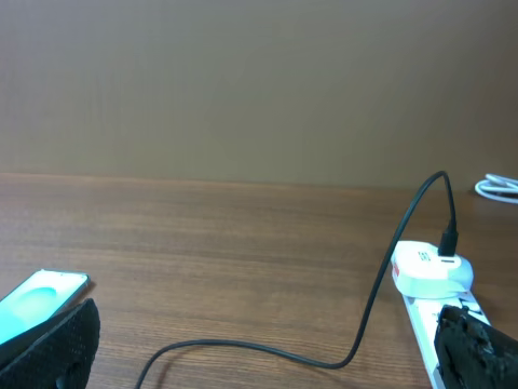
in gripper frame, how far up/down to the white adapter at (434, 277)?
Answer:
down 135 mm
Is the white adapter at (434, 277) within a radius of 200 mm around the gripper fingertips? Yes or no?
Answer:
no
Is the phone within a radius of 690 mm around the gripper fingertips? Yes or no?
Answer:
yes
